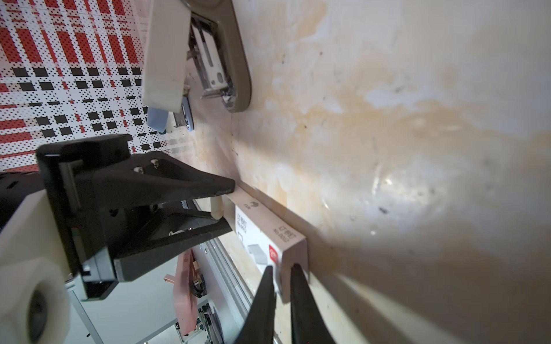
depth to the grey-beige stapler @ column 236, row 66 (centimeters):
10.0
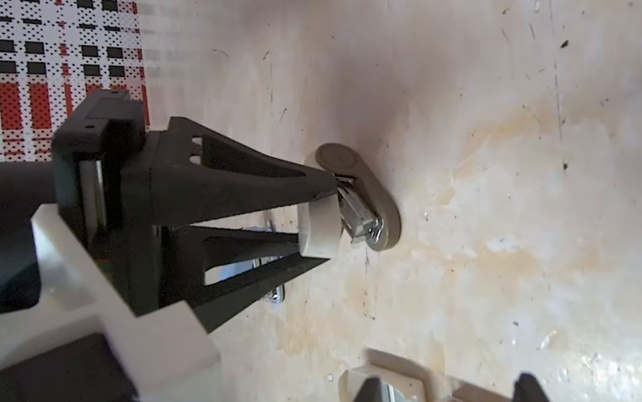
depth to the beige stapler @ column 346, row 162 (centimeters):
25.0
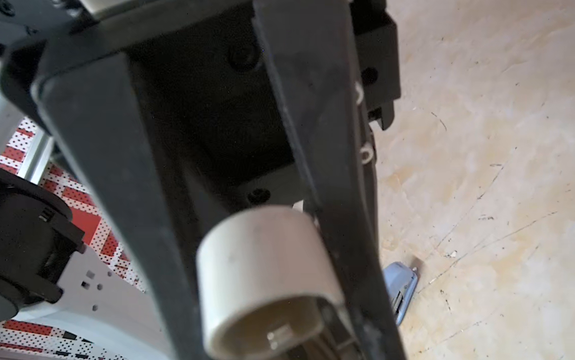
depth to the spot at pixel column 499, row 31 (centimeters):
36.0
